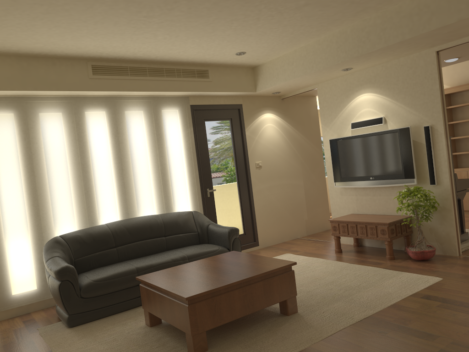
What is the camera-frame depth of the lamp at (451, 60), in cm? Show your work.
Edges: (444, 61), (458, 58)
True span parallel to the image plane ≈ 21.7 cm
Span in pixels = √((458 − 444)² + (61 − 58)²) = 14 px
Focal length ≈ 410 px
Distance = focal length × true span / span in pixels = 410 × 21.7 / 14 = 635.5 cm
